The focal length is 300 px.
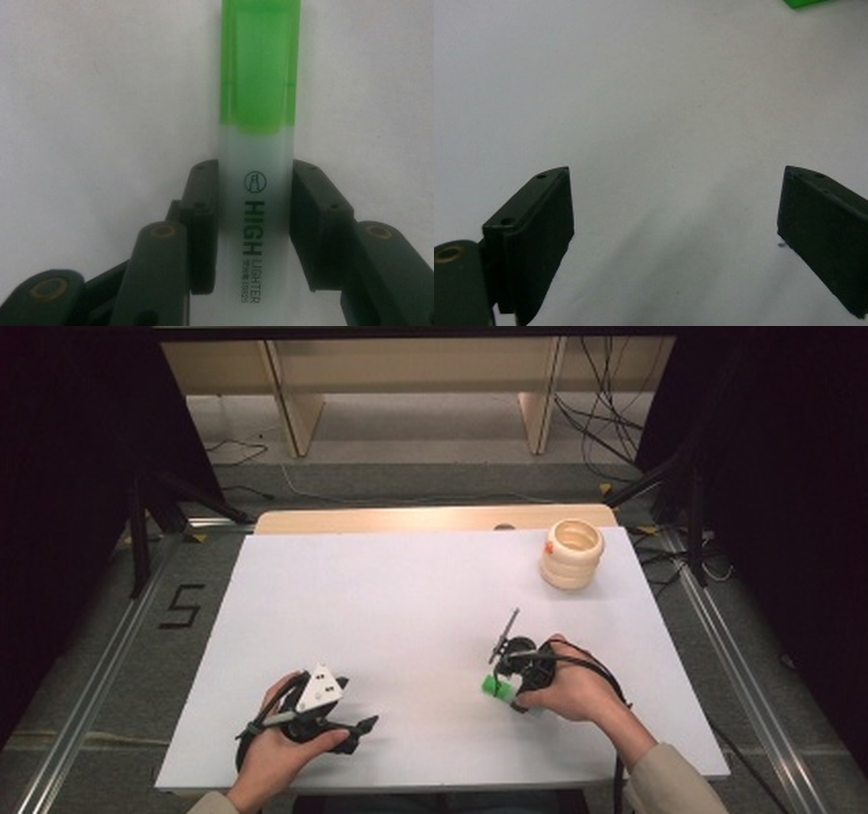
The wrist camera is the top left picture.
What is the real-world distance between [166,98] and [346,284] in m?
0.081

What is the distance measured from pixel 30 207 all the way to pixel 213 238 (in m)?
0.085

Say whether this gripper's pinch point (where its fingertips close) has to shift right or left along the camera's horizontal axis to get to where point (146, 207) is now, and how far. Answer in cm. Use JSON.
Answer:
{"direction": "left", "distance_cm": 3.9}

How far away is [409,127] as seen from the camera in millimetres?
103

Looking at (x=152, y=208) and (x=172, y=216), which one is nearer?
(x=172, y=216)

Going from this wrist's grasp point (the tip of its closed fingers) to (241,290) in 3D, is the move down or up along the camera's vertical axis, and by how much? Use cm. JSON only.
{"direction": "down", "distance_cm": 3.1}

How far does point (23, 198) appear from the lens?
117 millimetres

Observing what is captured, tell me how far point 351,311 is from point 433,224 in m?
0.067

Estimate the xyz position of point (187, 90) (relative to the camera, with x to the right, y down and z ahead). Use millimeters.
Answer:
(-10, -26, 105)

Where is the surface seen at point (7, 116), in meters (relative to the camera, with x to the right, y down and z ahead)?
(-0.078, -0.017, 0.111)

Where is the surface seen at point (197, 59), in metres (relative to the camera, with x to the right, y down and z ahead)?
(-0.007, -0.036, 0.103)

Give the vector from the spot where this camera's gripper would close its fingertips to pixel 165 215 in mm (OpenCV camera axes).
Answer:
(-33, 12, 4)

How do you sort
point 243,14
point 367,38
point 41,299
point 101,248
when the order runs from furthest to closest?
point 101,248
point 367,38
point 243,14
point 41,299

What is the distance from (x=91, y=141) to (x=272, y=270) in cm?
7.9

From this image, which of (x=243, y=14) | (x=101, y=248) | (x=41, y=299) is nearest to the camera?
(x=41, y=299)

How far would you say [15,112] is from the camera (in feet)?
0.362

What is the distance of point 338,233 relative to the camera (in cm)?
7.1

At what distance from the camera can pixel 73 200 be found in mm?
116

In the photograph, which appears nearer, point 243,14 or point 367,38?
point 243,14

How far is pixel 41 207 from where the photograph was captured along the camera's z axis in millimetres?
118

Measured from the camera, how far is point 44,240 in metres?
0.121

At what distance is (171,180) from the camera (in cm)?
11.3

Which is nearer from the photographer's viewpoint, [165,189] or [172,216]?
[172,216]

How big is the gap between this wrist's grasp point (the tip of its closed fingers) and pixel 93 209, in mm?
61

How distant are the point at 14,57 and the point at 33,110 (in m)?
0.019

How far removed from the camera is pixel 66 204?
117mm

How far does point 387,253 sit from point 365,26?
7.6cm
